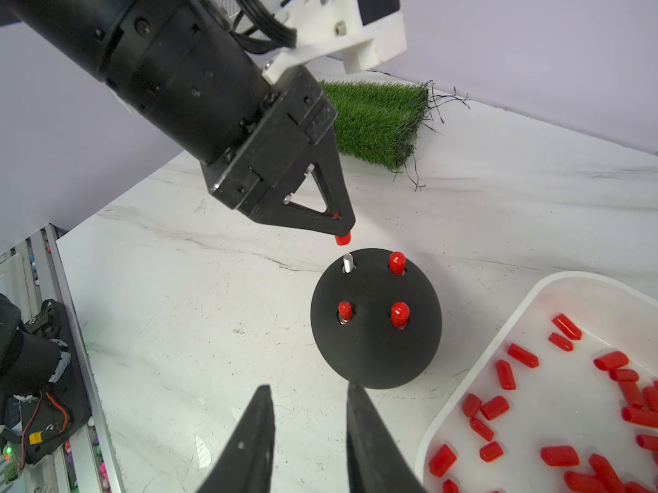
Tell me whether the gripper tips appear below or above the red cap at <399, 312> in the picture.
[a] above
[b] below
[b] below
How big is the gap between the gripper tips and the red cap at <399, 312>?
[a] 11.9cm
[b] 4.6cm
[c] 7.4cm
[a] 11.9cm
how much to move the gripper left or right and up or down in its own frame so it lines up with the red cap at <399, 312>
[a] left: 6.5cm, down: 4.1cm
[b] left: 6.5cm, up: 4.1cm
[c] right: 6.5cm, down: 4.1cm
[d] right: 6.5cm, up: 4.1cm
[c] right: 6.5cm, down: 4.1cm
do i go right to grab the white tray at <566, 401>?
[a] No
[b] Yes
[b] Yes
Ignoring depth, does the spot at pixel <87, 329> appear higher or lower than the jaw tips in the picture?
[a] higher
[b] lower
[a] higher
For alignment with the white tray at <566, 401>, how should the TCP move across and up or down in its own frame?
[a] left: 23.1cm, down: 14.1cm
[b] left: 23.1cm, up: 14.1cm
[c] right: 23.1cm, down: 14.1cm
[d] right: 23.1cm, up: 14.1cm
[c] right: 23.1cm, down: 14.1cm
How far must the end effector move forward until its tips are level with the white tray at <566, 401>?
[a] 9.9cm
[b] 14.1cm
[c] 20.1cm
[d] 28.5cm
[a] 9.9cm
